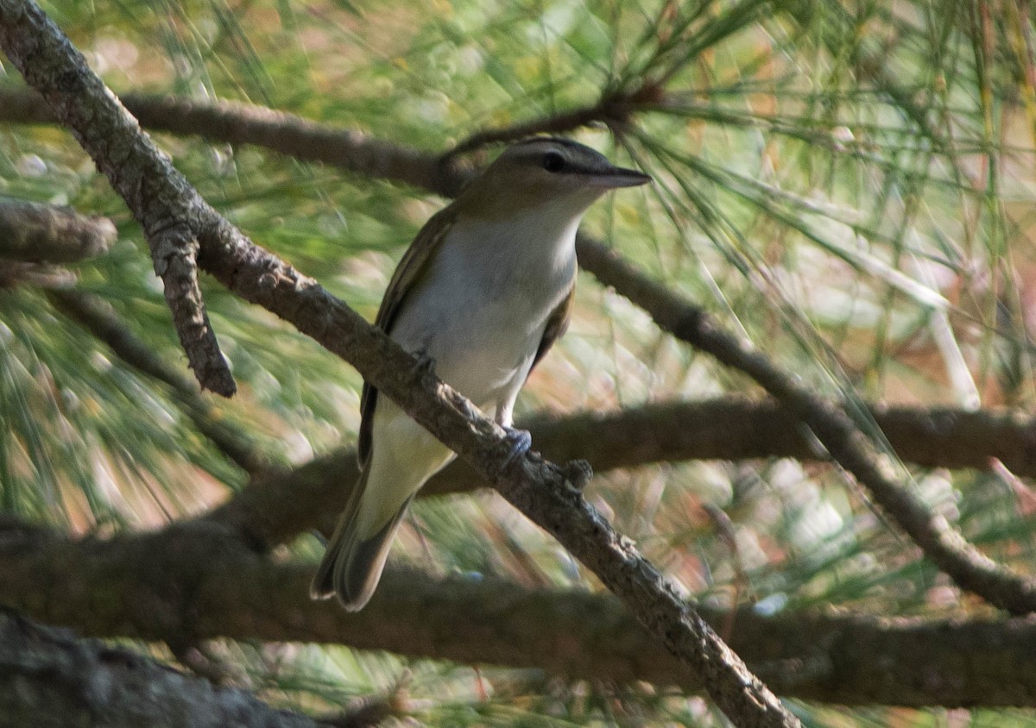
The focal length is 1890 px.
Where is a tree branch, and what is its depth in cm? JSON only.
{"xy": [160, 371], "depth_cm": 47.5}
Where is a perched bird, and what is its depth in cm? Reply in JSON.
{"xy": [467, 331], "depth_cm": 49.2}
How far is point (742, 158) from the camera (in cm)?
53.1
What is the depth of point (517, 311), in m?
0.492
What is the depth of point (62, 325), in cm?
46.8
